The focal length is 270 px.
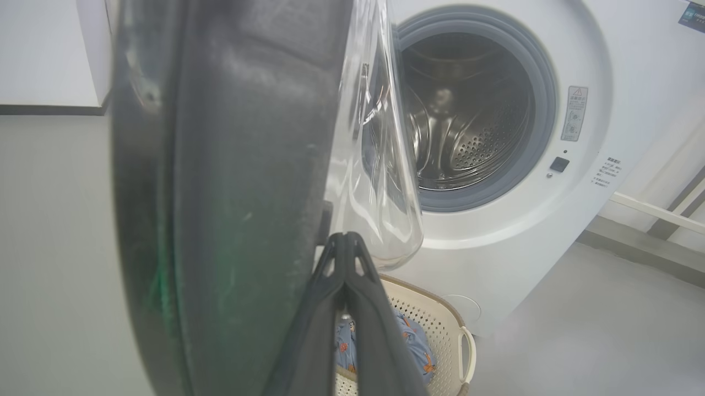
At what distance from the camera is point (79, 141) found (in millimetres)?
942

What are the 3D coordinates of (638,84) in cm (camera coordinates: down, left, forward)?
(-13.3, -35.9, 32.3)

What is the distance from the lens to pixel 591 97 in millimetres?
354

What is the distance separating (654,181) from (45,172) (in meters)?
2.126

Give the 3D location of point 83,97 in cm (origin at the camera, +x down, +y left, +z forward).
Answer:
(-34.8, 99.8, 97.1)

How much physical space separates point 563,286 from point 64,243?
135.3cm

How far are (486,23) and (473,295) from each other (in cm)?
48.4

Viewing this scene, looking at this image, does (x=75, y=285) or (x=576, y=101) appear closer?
(x=576, y=101)

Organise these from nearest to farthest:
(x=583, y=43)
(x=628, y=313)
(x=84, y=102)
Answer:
(x=583, y=43) < (x=628, y=313) < (x=84, y=102)

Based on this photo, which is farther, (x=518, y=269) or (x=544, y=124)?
(x=518, y=269)

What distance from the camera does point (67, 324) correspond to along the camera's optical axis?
466mm

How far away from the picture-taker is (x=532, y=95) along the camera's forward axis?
379mm

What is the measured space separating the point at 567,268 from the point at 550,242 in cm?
63.4

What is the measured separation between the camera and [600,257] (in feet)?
3.323

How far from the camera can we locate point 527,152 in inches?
16.26

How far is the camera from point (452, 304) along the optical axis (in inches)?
22.87

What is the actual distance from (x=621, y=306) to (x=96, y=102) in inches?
76.05

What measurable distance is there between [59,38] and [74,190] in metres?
0.537

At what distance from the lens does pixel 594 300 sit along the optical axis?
2.630ft

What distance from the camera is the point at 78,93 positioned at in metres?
0.959

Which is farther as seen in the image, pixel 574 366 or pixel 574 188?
pixel 574 366

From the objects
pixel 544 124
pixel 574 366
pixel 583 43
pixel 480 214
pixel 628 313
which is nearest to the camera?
pixel 583 43

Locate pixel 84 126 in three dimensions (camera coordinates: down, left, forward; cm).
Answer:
(-24.9, 104.8, 102.7)
